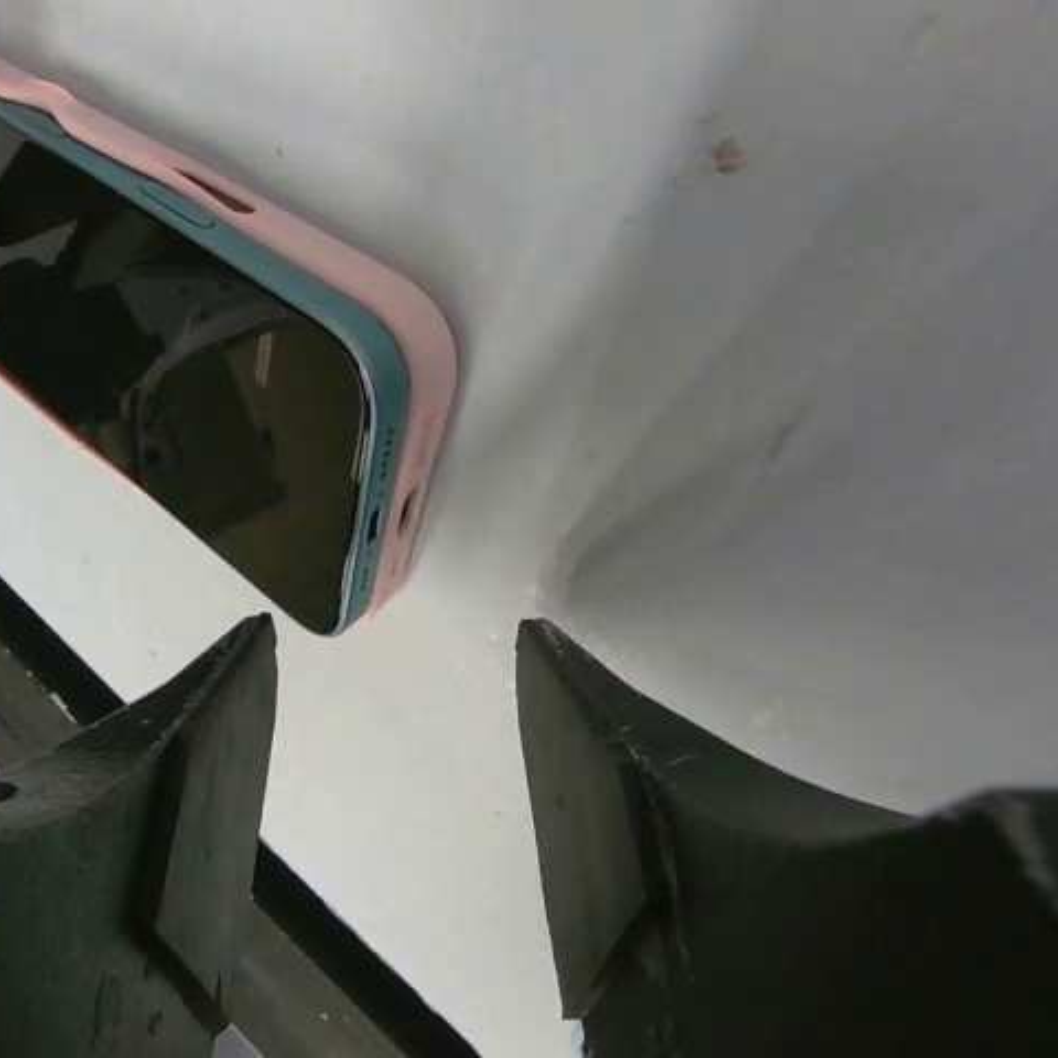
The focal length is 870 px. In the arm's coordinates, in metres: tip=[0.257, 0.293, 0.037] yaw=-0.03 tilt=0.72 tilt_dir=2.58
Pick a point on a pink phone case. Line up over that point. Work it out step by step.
Pink phone case: pixel (411, 318)
Where the gripper would land: (471, 572)
Gap right in the image ≈ -0.007 m
Gap up in the image ≈ 0.050 m
Image right, in the arm's axes = (cos(yaw), sin(yaw)) = (cos(-0.03), sin(-0.03)) = (1.000, -0.030)
Image up, in the arm's axes = (-sin(yaw), cos(yaw)) = (0.030, 1.000)
Move = gap right · image right + gap up · image up = -0.007 · (1.000, -0.030) + 0.050 · (0.030, 1.000) = (-0.005, 0.050) m
New position = tip + move = (0.257, 0.293) + (-0.005, 0.050) = (0.252, 0.343) m
Distance to move = √((-0.005)² + 0.050²) = 0.050 m
Lined up before the move (within 0.02 m)? 0.050 ≥ 0.02, so no
